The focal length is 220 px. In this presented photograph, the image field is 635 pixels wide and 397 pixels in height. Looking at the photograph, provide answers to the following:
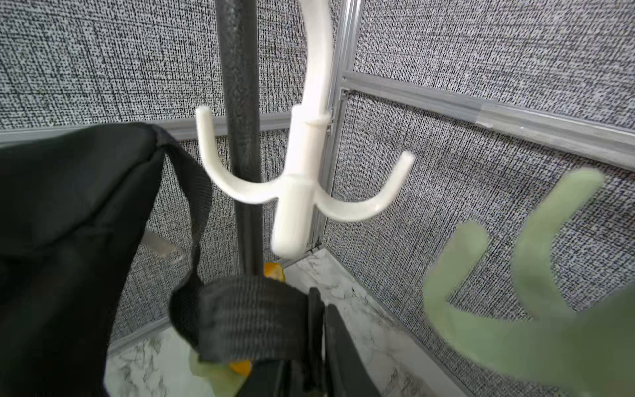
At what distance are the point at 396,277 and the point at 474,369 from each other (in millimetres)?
207

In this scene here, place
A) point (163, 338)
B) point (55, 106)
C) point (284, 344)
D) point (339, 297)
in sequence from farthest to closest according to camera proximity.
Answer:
1. point (339, 297)
2. point (163, 338)
3. point (55, 106)
4. point (284, 344)

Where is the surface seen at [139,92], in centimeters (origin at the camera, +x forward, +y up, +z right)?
(32.3, 13.6, -24.7)

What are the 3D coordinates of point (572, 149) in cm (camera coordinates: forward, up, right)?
(26.3, 4.8, 31.3)

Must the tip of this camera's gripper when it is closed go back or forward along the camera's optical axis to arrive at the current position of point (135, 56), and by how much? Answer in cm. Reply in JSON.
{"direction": "forward", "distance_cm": 20.8}

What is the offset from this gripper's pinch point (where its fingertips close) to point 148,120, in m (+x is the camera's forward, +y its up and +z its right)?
(0.249, 0.155, -0.250)

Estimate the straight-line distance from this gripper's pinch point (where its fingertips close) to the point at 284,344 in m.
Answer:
0.031

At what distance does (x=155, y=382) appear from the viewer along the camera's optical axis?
0.404 metres

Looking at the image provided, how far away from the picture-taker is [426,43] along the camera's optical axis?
391 mm

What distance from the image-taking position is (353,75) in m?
0.493

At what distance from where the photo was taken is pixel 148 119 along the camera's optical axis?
13.52 inches

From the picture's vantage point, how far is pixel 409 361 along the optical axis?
1.582ft

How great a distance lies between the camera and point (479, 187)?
0.380 m

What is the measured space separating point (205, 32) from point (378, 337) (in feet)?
2.146

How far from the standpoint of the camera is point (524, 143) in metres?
0.324

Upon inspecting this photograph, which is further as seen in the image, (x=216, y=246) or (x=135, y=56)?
(x=216, y=246)

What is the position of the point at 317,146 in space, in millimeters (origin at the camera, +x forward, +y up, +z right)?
(87, 17, 3)

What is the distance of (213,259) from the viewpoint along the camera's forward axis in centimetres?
55.0

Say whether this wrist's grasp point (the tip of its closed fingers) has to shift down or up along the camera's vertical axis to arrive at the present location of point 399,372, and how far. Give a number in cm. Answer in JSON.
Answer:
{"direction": "down", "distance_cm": 29.9}

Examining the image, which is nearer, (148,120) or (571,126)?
(571,126)

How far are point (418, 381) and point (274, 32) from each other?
69.5 cm

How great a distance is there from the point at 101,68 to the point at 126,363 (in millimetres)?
480

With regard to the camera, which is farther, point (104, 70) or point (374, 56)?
point (374, 56)

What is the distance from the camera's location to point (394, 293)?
570 millimetres

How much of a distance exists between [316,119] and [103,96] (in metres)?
0.371

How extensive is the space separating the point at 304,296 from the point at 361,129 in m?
0.510

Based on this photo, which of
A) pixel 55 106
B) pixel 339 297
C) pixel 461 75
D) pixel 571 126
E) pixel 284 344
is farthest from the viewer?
pixel 339 297
